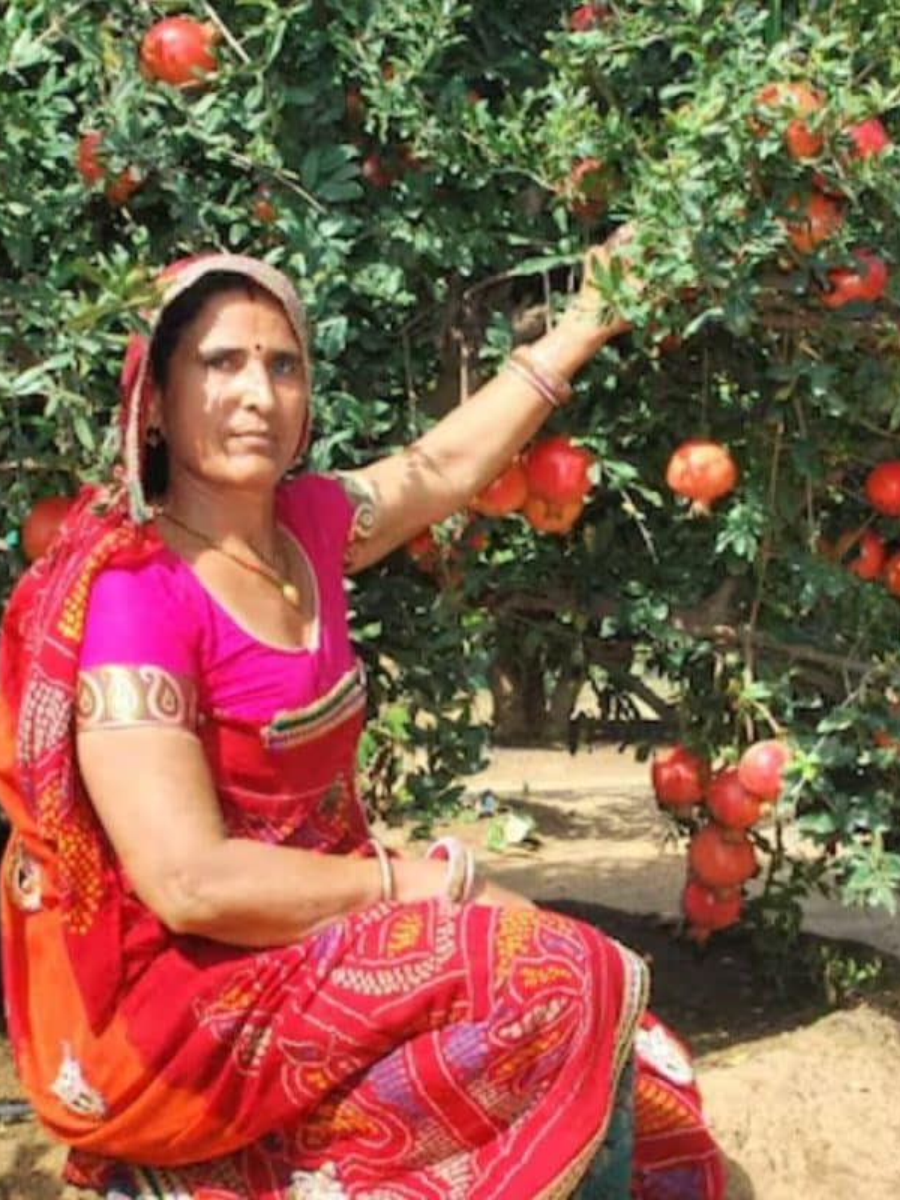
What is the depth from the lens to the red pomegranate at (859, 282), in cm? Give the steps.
Opposite edges: (827, 278), (888, 278)
Real span across the view ~ 10.7 cm
Span in pixels = 888 - 827 = 61 px
Focal length ~ 2140 px
Distance from the camera = focal length * real span / span in pixels = 2140 * 10.7 / 61 = 375.4 cm
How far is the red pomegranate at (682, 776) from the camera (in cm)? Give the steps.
Opposite edges: (680, 745), (680, 814)
Real span across the view ~ 14.5 cm
Span in pixels = 814 - 745 = 69 px
Distance from the camera = focal length * real span / span in pixels = 2140 * 14.5 / 69 = 449.7 cm
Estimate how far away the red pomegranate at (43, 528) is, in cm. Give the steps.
Opposite edges: (61, 495), (27, 562)
Real span across the view ~ 12.6 cm
Span in pixels = sqrt((61 - 27)**2 + (562 - 495)**2) = 75 px
Distance from the camera = focal length * real span / span in pixels = 2140 * 12.6 / 75 = 359.5 cm
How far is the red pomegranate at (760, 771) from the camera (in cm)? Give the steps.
Opposite edges: (764, 740), (764, 803)
Real span across the view ~ 12.2 cm
Span in pixels = 803 - 740 = 63 px
Distance from the camera = focal length * real span / span in pixels = 2140 * 12.2 / 63 = 414.4 cm
